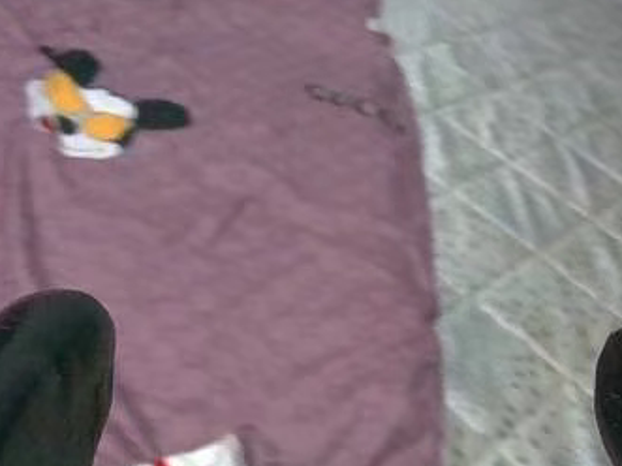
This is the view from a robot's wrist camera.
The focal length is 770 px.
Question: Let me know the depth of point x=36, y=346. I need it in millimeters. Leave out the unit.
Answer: 80

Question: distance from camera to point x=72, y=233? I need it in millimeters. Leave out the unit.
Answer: 503

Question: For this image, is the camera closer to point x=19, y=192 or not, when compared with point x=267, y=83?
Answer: Yes.

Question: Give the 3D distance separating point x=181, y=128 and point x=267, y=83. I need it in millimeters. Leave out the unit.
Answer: 112

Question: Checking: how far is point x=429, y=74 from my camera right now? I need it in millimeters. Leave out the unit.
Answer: 837

